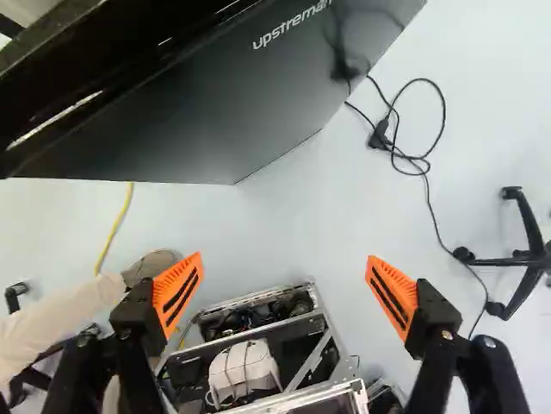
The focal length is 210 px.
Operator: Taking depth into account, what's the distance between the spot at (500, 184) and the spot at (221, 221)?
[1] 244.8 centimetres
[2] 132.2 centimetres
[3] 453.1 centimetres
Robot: [2] 132.2 centimetres
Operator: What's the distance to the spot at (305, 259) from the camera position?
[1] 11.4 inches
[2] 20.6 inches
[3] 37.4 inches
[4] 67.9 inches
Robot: [3] 37.4 inches
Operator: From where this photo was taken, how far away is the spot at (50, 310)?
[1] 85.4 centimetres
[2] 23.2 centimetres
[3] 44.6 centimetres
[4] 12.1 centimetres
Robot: [1] 85.4 centimetres
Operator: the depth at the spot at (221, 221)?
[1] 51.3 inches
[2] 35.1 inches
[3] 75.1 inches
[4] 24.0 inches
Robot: [2] 35.1 inches
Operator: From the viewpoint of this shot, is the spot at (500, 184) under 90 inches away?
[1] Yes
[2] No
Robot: [1] Yes
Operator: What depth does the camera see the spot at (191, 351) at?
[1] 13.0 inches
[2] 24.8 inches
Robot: [2] 24.8 inches
